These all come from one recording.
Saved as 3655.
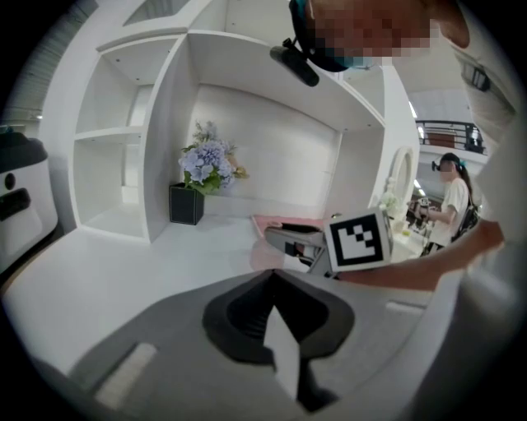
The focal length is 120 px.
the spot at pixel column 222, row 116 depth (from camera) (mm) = 457
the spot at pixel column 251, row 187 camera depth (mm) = 642
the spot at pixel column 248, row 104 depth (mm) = 471
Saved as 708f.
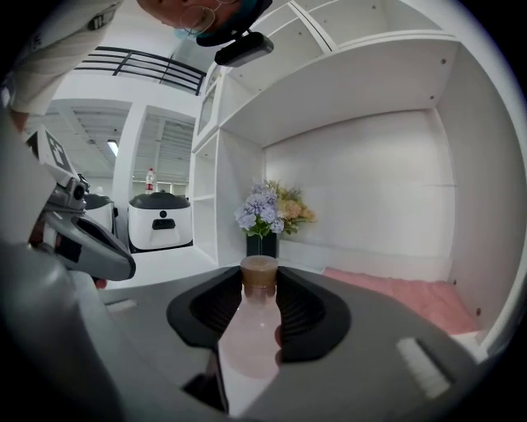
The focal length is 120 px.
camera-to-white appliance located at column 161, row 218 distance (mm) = 897
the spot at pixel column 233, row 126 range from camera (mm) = 480
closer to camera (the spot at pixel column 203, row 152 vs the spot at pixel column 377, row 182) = spot at pixel column 377, row 182
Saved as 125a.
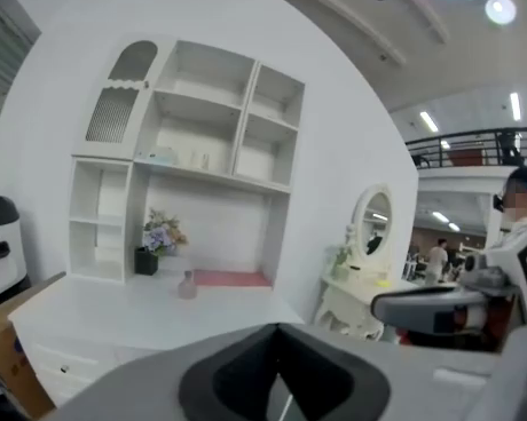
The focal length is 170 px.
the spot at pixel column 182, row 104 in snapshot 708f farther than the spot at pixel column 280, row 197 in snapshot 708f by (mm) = 939
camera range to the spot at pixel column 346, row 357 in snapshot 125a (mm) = 52
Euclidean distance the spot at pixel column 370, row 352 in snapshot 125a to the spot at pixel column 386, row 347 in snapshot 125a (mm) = 9
